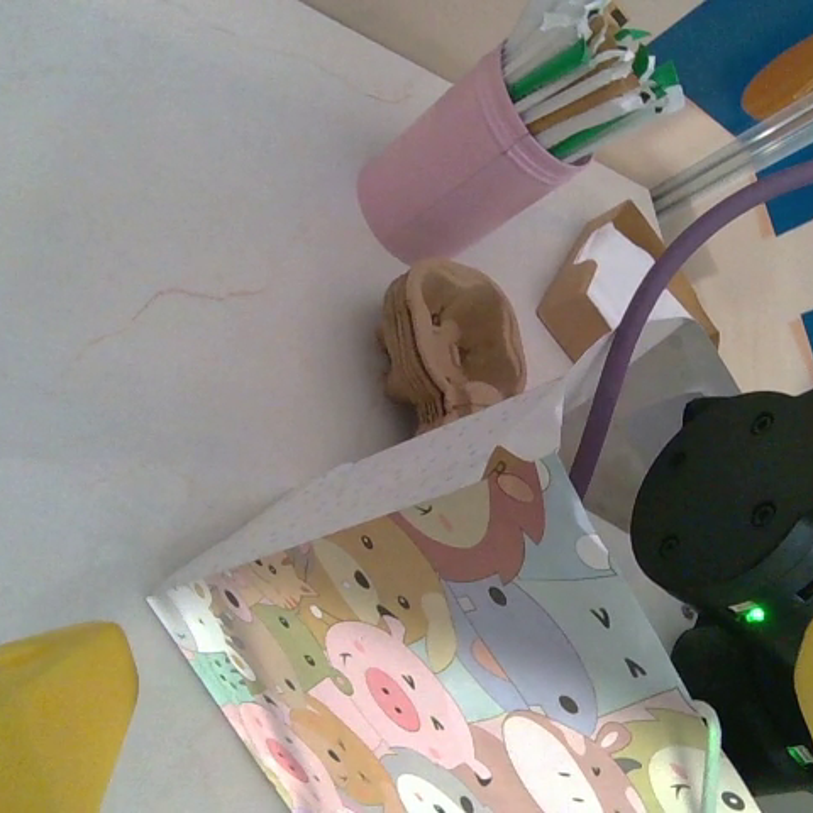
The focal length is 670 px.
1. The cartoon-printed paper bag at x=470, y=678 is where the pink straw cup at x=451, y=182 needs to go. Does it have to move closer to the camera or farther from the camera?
Closer
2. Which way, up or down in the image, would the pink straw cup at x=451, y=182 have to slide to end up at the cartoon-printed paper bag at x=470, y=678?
Down
